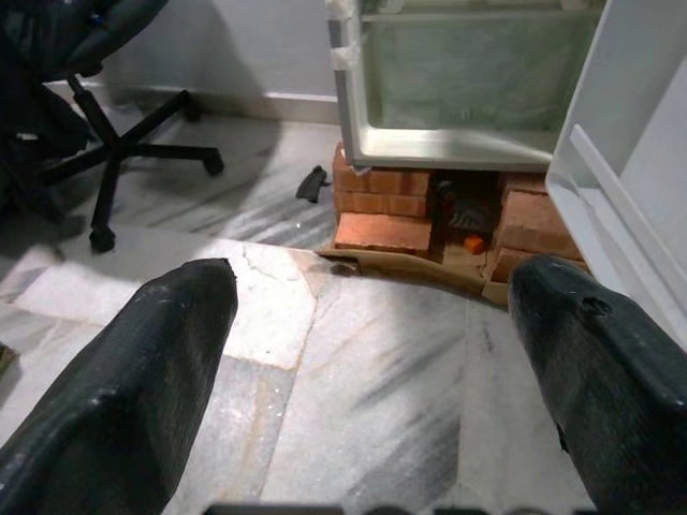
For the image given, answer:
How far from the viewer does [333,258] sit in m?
0.959

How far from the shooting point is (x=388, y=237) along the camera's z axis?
93.4 cm

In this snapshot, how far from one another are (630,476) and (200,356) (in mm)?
72

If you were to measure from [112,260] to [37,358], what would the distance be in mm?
269

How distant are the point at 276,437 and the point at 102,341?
30.69 inches

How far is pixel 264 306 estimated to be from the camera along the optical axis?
0.940 metres

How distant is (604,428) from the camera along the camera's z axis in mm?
68

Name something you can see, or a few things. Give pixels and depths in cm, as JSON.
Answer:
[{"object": "marble floor", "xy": [376, 408], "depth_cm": 78.8}]

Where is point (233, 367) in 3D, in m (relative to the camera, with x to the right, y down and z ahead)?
(-0.223, 0.220, 0.863)

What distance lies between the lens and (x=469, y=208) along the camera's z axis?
1028mm

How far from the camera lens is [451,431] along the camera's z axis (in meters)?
0.752

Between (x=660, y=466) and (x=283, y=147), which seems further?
(x=283, y=147)

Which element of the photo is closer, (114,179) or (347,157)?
(347,157)

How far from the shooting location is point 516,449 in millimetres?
725

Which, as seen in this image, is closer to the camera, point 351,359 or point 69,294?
point 351,359

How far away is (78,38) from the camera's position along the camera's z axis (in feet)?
2.684

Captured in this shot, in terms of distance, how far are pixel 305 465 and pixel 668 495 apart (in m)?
0.763

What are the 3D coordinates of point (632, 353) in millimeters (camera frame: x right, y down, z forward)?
(41, 14, 62)
